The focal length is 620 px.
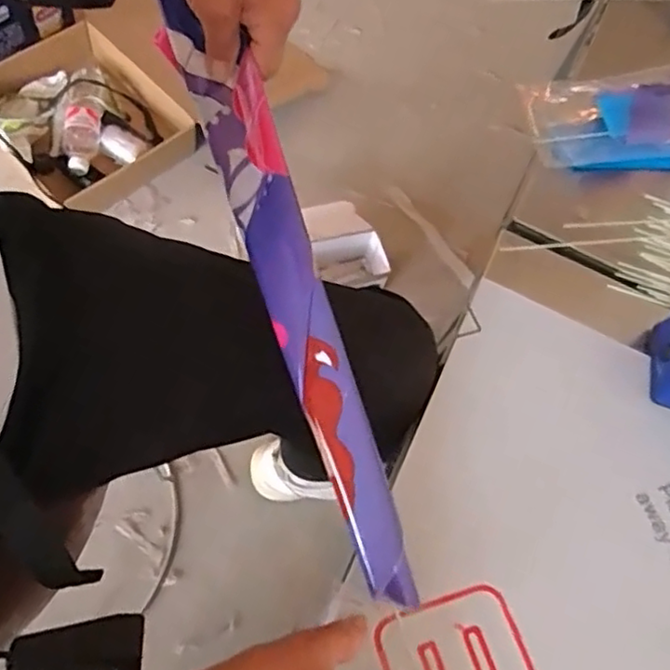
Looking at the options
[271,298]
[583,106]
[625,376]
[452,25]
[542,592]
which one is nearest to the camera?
[271,298]

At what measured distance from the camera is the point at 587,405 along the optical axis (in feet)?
1.696

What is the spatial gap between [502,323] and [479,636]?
229 millimetres

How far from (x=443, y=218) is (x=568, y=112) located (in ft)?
1.575

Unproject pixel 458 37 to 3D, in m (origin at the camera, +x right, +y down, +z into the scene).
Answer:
(0.239, -0.587, 1.190)

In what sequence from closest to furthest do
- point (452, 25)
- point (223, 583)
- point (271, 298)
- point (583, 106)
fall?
point (271, 298), point (583, 106), point (223, 583), point (452, 25)

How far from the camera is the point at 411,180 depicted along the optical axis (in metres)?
1.101

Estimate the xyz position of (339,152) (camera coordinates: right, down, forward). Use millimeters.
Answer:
(5, -340, 1119)

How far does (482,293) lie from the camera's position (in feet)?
1.777

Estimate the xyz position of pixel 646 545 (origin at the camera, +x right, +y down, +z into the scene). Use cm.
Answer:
(21.5, 14.3, 48.3)

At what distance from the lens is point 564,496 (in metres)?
0.489

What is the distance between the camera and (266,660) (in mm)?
364

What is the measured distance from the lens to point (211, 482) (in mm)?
884

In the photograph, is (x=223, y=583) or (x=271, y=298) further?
(x=223, y=583)

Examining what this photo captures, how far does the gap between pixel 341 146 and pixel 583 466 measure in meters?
0.786

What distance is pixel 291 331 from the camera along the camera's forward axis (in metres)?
0.410

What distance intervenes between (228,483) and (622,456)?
0.541 metres

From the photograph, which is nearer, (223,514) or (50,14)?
(223,514)

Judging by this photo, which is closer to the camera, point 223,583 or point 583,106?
point 583,106

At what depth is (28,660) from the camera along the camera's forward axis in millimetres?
341

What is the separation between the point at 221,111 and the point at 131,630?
32.1 cm

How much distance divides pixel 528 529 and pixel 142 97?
96.2 cm

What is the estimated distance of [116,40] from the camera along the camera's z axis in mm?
1039
